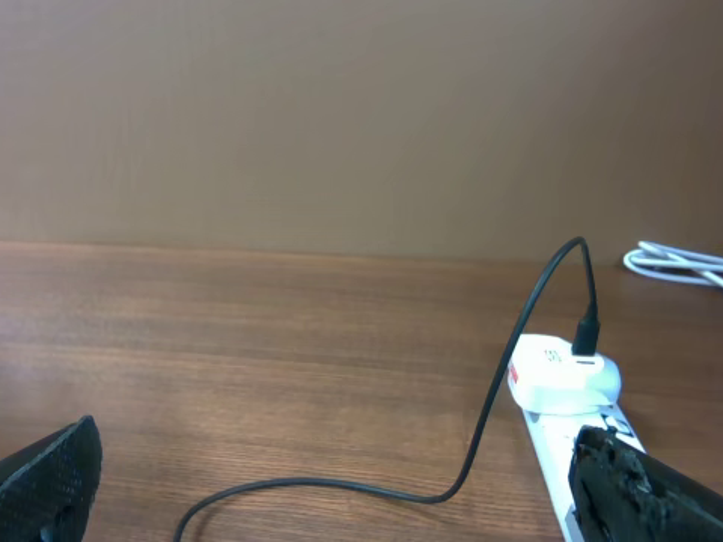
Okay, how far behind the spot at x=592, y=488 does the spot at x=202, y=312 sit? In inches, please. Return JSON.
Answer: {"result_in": 16.2}
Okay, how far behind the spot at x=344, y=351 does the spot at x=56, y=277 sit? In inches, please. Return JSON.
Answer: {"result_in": 4.4}
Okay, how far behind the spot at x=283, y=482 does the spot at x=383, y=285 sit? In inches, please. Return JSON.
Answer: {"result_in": 10.3}
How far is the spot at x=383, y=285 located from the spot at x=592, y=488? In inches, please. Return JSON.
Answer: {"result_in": 19.1}
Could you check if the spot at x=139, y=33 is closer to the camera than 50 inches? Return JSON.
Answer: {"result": true}
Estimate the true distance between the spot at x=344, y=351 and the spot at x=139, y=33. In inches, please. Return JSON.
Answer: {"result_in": 16.7}
